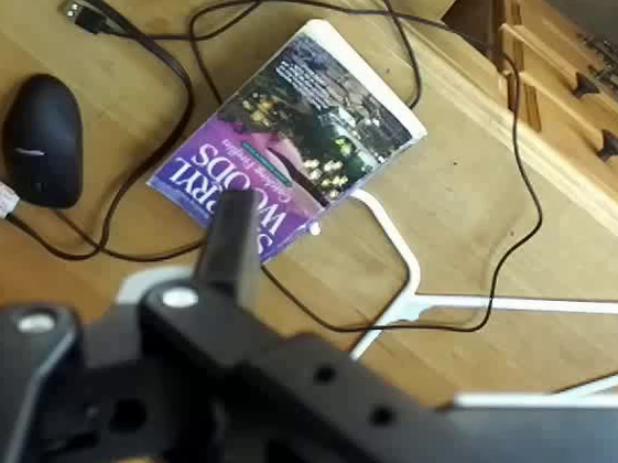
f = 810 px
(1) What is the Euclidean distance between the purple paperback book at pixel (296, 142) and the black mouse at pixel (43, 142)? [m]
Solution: Roughly 0.175 meters.
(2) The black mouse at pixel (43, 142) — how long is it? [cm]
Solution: Best guess, 9.6 centimeters.
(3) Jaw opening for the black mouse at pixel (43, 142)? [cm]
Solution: roughly 5.5 centimeters
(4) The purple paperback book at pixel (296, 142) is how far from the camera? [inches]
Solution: The camera is 20.1 inches from the purple paperback book at pixel (296, 142).
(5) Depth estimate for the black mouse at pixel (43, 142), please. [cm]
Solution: That's 54.5 centimeters.
